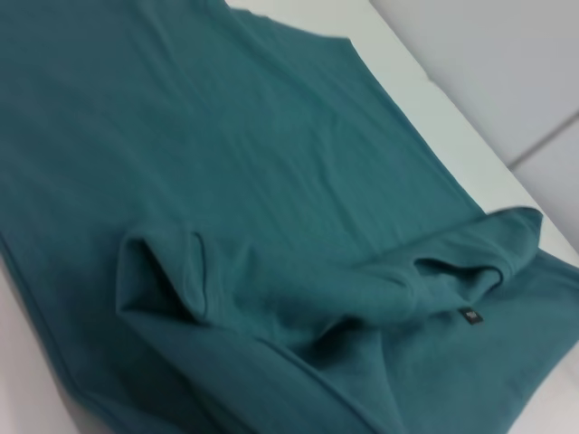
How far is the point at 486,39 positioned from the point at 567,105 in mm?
159

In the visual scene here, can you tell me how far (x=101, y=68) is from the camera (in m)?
0.372

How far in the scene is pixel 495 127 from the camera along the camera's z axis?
863 millimetres

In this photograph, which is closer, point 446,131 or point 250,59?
point 250,59

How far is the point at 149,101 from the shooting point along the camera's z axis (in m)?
0.384

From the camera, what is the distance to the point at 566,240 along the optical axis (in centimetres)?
79.7

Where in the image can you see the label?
[469, 315]

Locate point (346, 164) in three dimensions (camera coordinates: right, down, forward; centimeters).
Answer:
(5.8, -5.1, 49.9)

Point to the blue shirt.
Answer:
(226,163)

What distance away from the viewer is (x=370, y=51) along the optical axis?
775mm

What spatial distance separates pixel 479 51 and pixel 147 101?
64.8 centimetres

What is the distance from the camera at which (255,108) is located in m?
0.461

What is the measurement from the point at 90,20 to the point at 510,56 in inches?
26.11

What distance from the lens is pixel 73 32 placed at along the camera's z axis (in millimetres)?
371

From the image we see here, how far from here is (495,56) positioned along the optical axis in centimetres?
84.9

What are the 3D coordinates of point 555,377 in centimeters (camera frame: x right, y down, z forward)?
(25.1, 14.5, 51.2)

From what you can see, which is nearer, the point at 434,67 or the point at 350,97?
the point at 350,97

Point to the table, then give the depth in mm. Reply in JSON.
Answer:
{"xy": [444, 123], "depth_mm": 778}

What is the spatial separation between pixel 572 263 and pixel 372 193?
1.330 feet

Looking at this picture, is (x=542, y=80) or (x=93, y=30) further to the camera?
(x=542, y=80)
